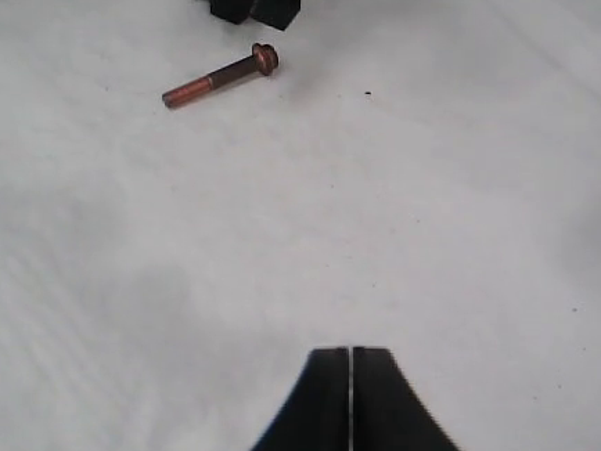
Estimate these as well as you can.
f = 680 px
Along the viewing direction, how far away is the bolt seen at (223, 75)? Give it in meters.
about 0.425 m

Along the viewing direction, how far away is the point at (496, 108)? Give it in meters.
about 0.469 m

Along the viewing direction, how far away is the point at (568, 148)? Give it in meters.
about 0.466 m

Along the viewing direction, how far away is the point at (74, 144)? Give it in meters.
about 0.397 m

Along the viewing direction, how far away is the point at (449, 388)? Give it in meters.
about 0.375 m

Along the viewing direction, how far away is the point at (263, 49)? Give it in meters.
about 0.431 m

